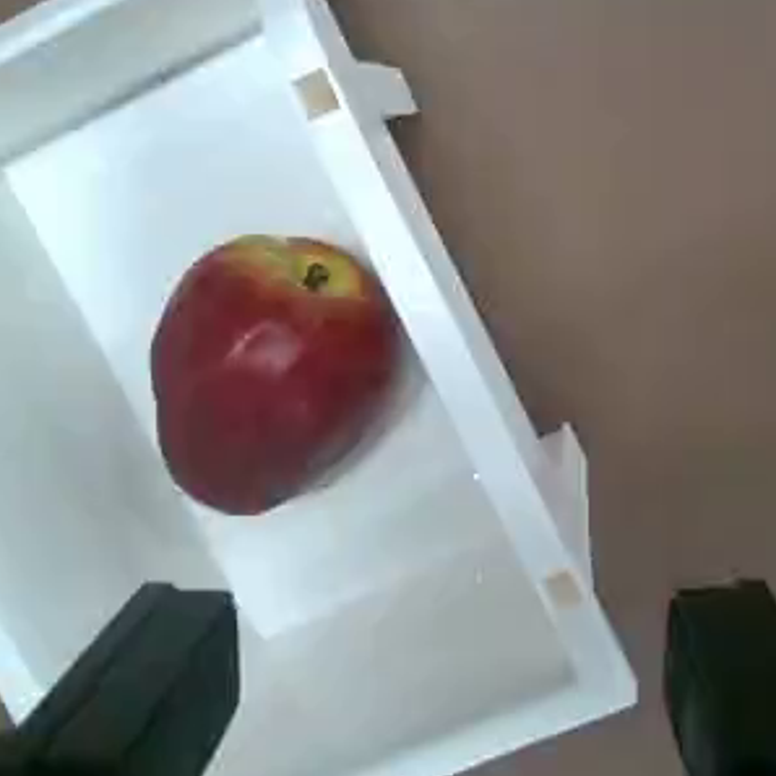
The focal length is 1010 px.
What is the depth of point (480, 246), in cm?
34.7
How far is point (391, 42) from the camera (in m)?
0.336
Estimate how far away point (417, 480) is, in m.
0.359
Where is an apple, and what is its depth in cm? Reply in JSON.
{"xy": [274, 347], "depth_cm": 28.5}
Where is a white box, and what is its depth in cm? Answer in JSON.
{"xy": [3, 209], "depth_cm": 33.7}
